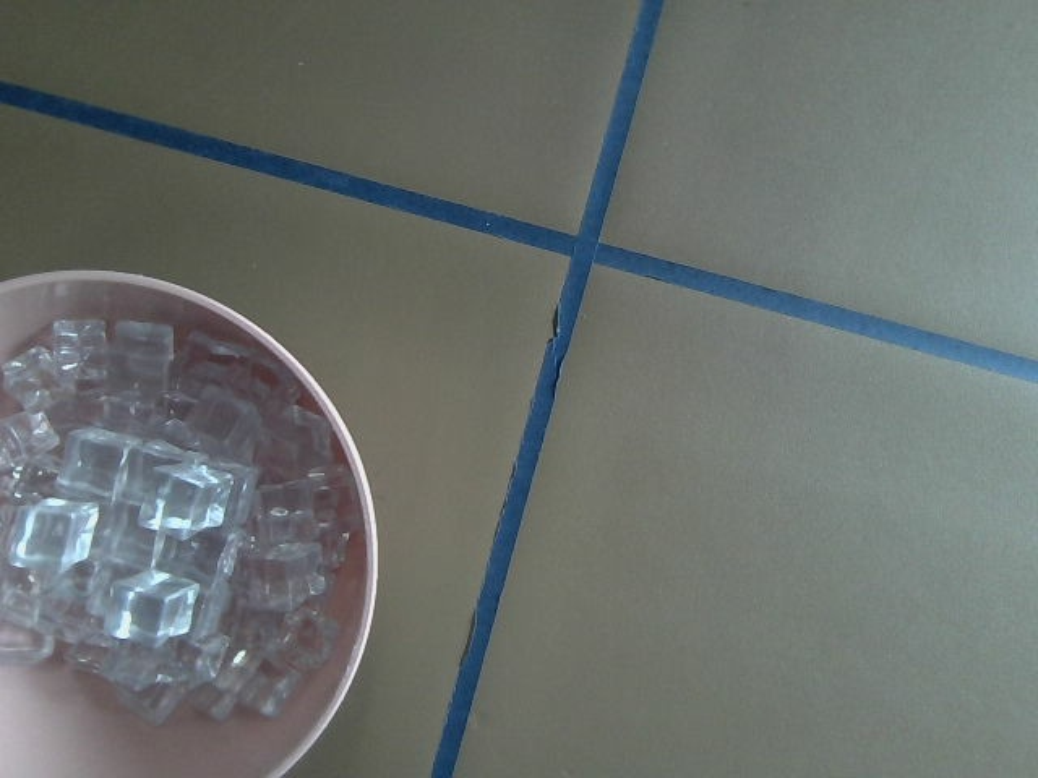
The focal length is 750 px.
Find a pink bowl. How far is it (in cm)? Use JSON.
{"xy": [62, 720], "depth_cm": 30.9}
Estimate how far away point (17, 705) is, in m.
0.30
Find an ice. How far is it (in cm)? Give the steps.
Position in the image: (153, 603)
Edges: (111, 598), (190, 616)
Size in pixels = sqrt((190 - 111)^2 + (616 - 598)^2) = 81 px
Actual size: about 3.2 cm
Distance = focal length * actual size / size in pixels = 750 * 3.2 / 81 = 29.6 cm
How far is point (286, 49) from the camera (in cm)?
35.3
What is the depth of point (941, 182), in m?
0.36
